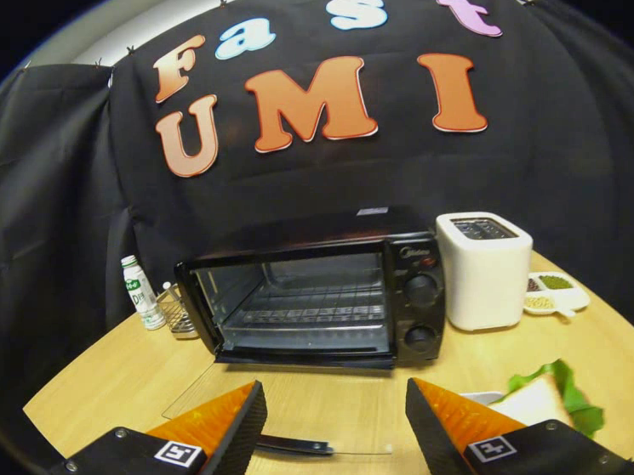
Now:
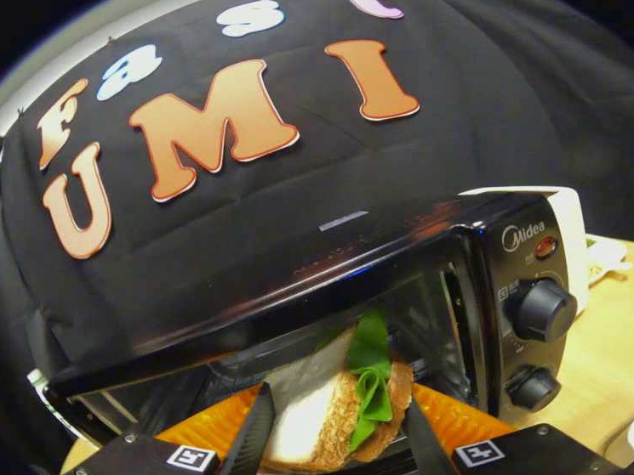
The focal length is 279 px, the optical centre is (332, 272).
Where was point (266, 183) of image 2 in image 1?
[343, 159]
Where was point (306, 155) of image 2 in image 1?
[379, 145]
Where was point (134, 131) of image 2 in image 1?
[247, 93]
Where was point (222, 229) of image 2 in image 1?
[301, 184]
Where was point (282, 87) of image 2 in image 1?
[373, 86]
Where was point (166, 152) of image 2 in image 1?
[272, 117]
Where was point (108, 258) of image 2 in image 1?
[204, 181]
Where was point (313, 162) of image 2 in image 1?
[383, 152]
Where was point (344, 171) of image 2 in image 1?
[404, 164]
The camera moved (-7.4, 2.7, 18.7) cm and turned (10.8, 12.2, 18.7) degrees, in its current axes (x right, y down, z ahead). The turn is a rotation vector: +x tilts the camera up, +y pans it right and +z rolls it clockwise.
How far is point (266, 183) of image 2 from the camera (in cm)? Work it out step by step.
Same point in image 1: (343, 159)
Lens distortion: too large to triangulate
Depth ≈ 52.3 cm
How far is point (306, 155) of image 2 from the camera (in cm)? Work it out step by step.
Same point in image 1: (379, 145)
Lens distortion: too large to triangulate
Depth ≈ 51.8 cm
